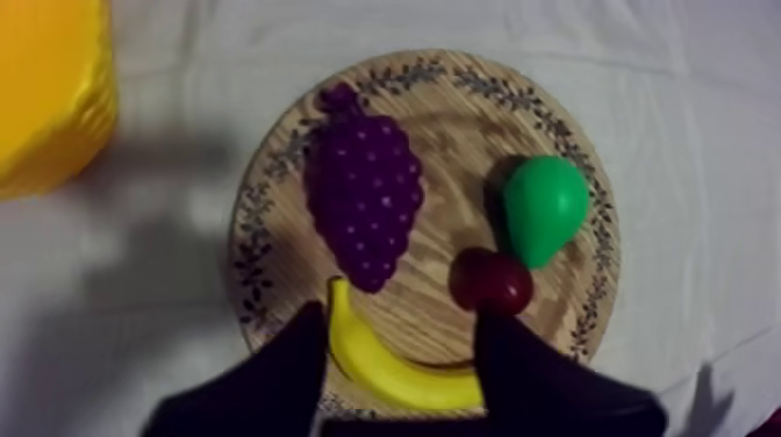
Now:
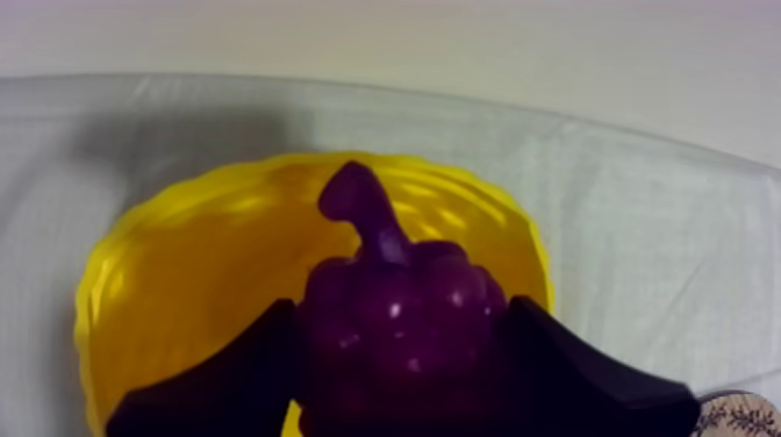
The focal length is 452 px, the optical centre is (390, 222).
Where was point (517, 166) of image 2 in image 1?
out of view
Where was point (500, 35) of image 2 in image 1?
out of view
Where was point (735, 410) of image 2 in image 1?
[461, 70]
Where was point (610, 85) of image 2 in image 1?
out of view
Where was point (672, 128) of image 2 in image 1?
out of view
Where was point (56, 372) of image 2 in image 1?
out of view
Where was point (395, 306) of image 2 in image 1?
moved
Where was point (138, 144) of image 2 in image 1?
out of view
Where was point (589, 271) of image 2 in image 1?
out of view
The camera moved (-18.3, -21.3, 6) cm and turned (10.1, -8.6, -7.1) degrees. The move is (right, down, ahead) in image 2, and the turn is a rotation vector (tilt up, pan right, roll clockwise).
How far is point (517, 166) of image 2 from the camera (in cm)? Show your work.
Same point in image 1: out of view, so can't triangulate
Depth by eye ≈ 29.8 cm
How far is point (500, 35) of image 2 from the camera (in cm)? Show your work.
Same point in image 1: out of view, so can't triangulate
Depth by eye ≈ 27.6 cm
